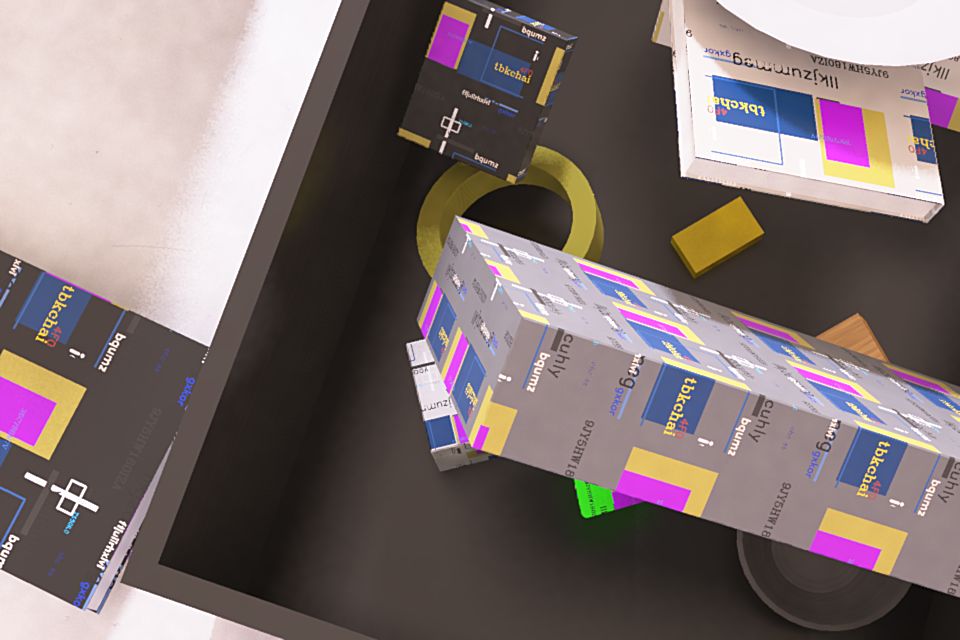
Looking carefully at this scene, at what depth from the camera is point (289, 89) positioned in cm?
106.1

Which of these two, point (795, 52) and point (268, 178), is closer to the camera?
point (795, 52)

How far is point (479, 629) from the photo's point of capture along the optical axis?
3.199ft

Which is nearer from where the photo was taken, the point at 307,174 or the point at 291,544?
the point at 307,174

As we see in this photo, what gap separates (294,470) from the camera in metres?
1.002

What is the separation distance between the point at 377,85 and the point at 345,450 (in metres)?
0.224

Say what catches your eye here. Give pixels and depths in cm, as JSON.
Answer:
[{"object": "box", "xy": [487, 87], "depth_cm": 92.5}]

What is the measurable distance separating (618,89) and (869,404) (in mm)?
359

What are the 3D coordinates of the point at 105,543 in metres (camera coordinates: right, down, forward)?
(-0.213, 0.127, 0.969)

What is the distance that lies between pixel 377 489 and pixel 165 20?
329 millimetres

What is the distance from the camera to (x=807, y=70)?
0.850 m

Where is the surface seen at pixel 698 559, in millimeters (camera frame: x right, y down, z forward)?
(125, 138, 978)

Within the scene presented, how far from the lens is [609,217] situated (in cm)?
102.8

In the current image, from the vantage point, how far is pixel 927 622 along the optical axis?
96.0cm

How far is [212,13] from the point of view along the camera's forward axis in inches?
42.33

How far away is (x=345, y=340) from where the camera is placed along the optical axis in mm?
1018

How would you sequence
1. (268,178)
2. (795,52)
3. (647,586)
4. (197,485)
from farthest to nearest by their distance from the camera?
(268,178)
(647,586)
(795,52)
(197,485)

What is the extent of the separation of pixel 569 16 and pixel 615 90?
0.057 metres
